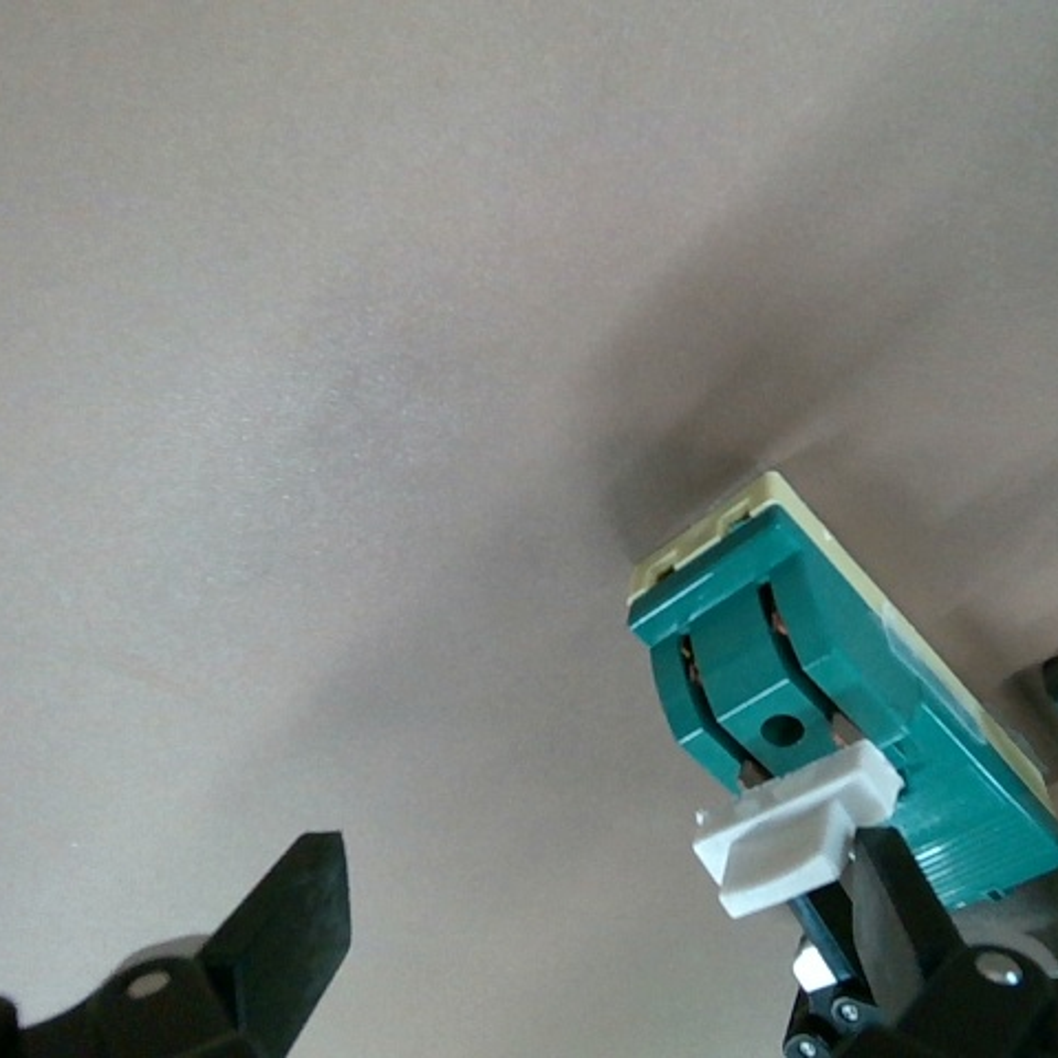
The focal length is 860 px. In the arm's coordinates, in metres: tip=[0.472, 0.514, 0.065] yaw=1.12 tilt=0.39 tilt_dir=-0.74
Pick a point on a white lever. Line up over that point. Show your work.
White lever: pixel (794, 827)
Spot straight below the gripper: (638, 650)
Error right in the picture ≈ 0.036 m
Error up in the picture ≈ 0.010 m (measured parallel to the ground, though from here the point appears below the landing spot)
Picture right, in the arm's axes = (cos(yaw), sin(yaw)) = (cos(1.12), sin(1.12)) = (0.436, 0.900)
Picture up, in the arm's axes = (-sin(yaw), cos(yaw)) = (-0.900, 0.436)
Move = error right × picture right + error up × picture up = 0.036 × (0.436, 0.900) + 0.010 × (-0.900, 0.436) = (0.007, 0.037) m
Target = tip + move = (0.472, 0.514) + (0.007, 0.037) = (0.479, 0.551) m
Length of the move = √(0.007² + 0.037²) = 0.038 m
Lined up before the move (within 0.02 m)? 0.038 ≥ 0.02, so no
